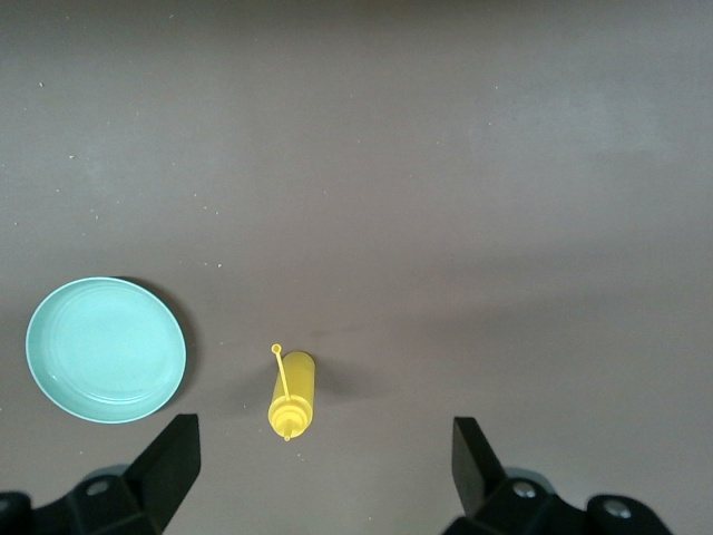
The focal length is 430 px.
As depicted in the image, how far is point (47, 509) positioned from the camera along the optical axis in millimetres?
105

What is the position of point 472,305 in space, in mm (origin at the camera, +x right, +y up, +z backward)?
(158, -51, -600)

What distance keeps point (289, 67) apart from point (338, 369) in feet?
1.315

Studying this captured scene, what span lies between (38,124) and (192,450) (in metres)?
0.560

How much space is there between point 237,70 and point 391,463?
22.68 inches

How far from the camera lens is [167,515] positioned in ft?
0.403

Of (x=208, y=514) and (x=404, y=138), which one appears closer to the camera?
(x=404, y=138)

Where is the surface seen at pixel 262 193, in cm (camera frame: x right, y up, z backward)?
(-12.5, 9.8, -55.5)

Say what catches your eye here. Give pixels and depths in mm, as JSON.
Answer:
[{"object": "yellow bottle", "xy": [292, 392], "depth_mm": 469}]

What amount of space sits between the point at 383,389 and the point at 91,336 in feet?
1.312

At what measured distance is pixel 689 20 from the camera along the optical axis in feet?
1.827

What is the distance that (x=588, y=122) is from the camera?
56.9 centimetres

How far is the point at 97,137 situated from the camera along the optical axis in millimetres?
530

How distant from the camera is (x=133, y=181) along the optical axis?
542mm

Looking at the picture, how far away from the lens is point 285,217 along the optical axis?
563mm

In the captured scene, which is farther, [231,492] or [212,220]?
[231,492]

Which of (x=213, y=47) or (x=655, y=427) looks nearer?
(x=213, y=47)

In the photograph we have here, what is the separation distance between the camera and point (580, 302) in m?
0.612
